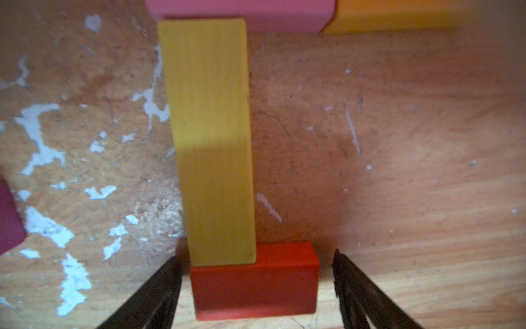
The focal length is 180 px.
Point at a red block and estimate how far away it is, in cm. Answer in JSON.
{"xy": [253, 282], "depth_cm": 8.5}
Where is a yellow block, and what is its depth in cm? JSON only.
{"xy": [210, 142], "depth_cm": 7.2}
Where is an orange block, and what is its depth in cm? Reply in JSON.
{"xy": [392, 14], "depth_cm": 6.3}
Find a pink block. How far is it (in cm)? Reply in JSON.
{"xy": [242, 11], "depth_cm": 6.0}
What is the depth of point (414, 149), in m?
0.091
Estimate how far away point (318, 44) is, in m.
0.079
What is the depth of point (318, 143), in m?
0.088
